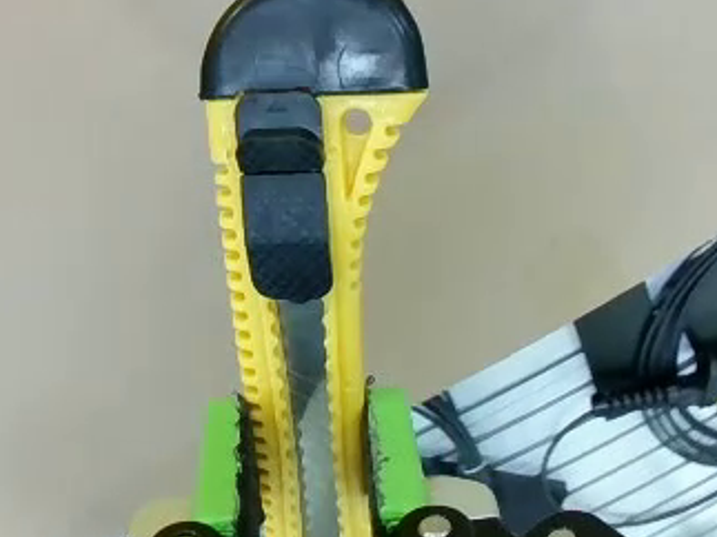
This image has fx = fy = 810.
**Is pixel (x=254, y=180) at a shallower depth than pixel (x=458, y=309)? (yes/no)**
Yes.

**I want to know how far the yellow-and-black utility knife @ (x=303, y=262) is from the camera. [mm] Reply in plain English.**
I'd estimate 120 mm.

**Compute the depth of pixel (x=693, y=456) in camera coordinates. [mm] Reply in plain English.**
About 612 mm.

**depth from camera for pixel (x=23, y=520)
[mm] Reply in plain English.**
Close to 525 mm.

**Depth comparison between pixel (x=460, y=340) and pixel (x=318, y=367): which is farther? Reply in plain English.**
My answer is pixel (x=460, y=340).

